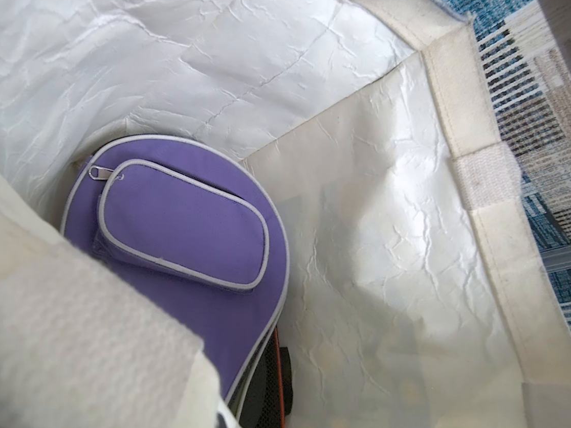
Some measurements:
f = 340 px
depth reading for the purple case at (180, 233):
278 mm.
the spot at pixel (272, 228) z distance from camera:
354 mm.
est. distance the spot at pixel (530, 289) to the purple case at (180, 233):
247 mm.
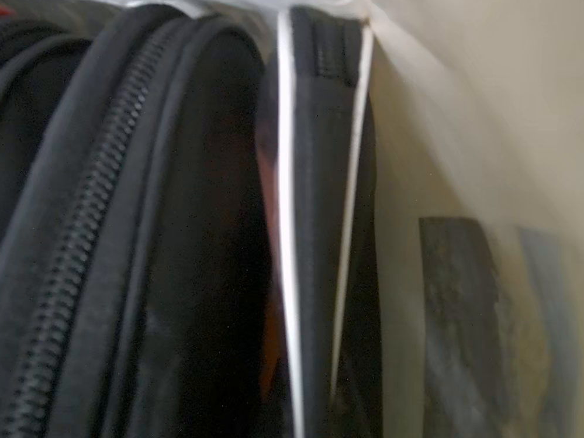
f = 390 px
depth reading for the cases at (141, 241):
73 mm.
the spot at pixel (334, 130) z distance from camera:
75 mm.
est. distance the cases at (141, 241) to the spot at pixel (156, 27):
49 mm.
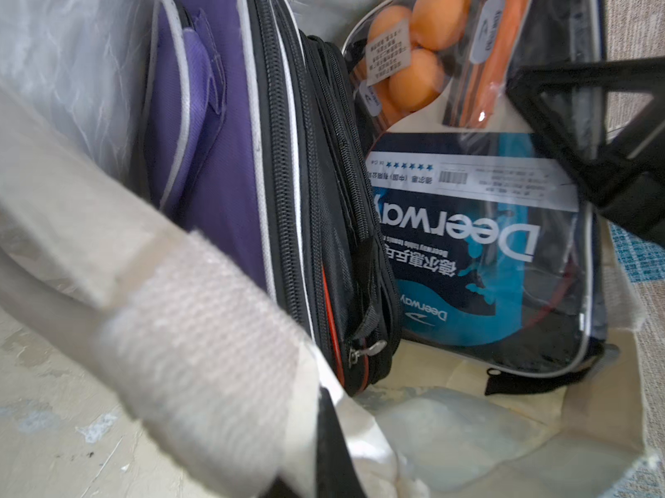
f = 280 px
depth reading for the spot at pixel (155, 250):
58 mm.
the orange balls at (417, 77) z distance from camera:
200 mm.
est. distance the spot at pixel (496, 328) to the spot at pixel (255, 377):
177 mm.
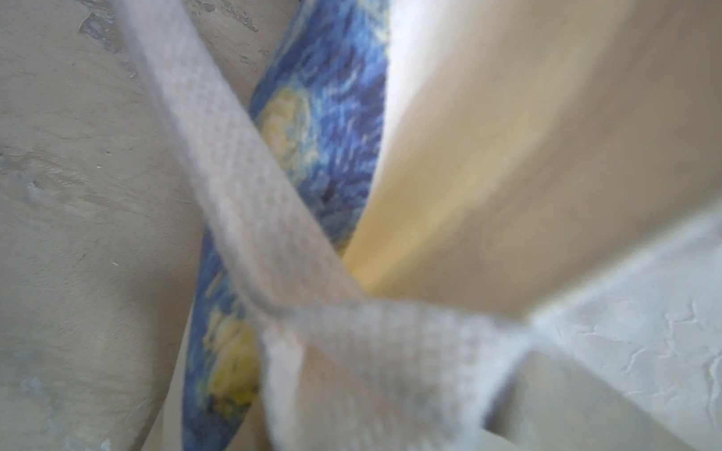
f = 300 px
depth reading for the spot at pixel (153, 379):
145 mm.
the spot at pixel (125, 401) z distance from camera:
136 mm.
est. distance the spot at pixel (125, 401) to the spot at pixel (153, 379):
13 mm.
